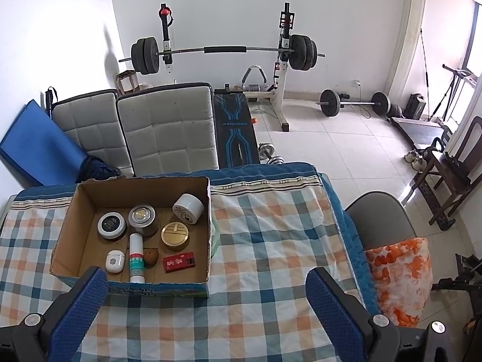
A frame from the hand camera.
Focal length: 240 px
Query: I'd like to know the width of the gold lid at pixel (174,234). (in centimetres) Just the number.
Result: 6.1
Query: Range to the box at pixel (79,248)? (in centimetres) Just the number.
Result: 51.2
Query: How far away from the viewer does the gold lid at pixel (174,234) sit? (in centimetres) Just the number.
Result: 52.7
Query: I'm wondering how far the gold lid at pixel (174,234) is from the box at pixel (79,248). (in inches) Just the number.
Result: 9.2
